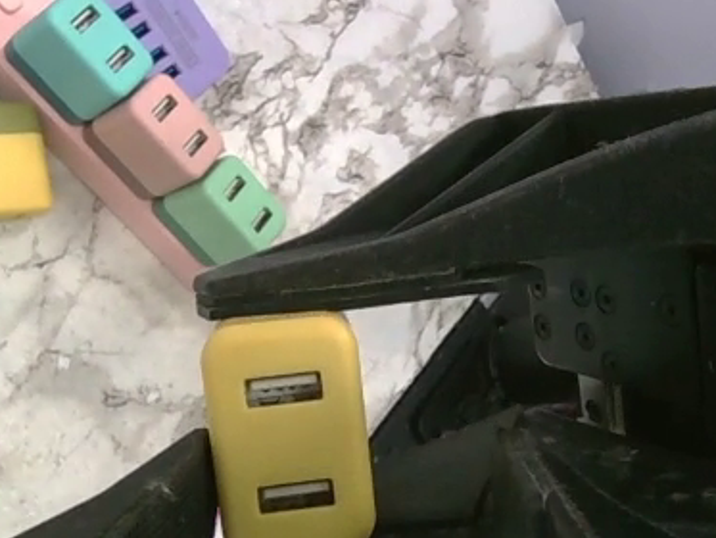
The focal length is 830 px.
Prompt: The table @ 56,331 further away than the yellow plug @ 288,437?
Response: yep

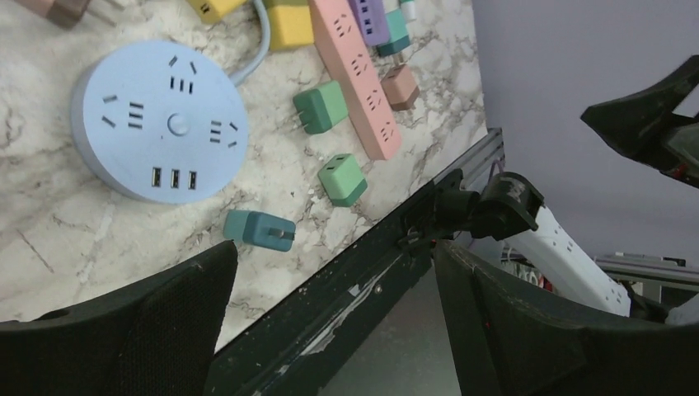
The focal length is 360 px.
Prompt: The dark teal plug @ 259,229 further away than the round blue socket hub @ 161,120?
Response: yep

